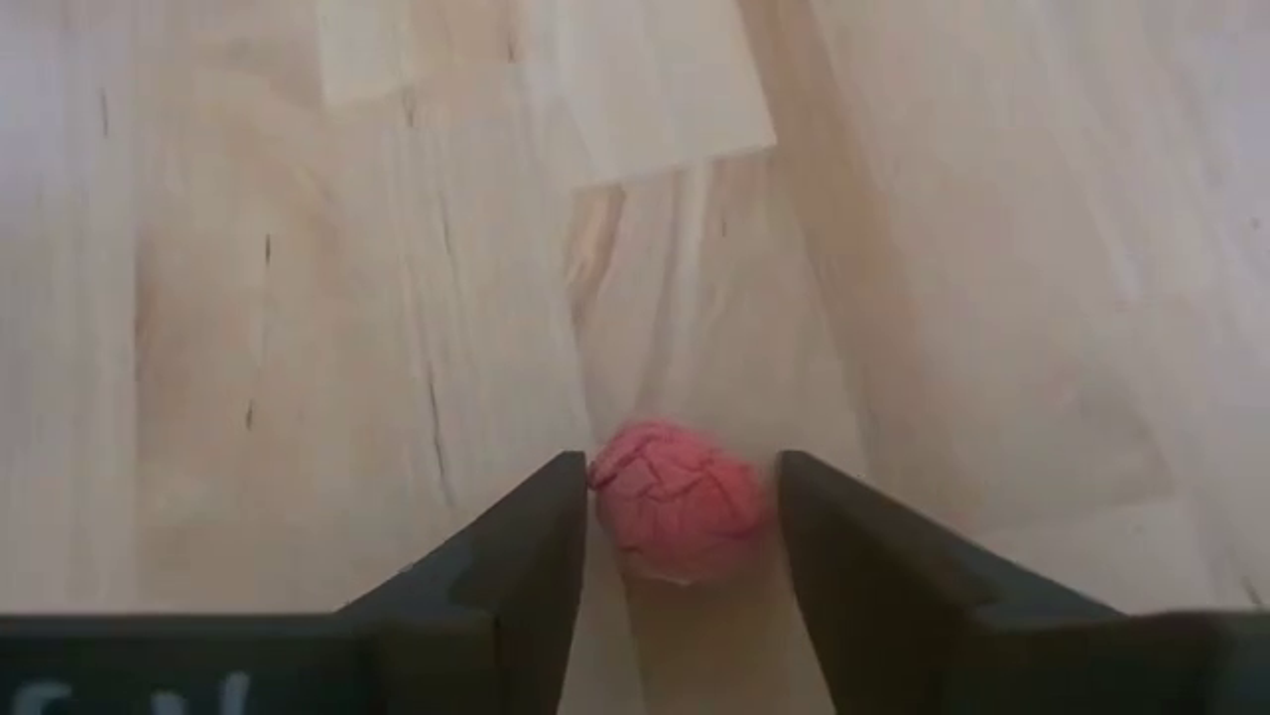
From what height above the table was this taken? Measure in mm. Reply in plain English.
The camera is 117 mm above the table.
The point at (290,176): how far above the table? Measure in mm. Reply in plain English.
Measured up from the table, the point at (290,176) is at 0 mm.
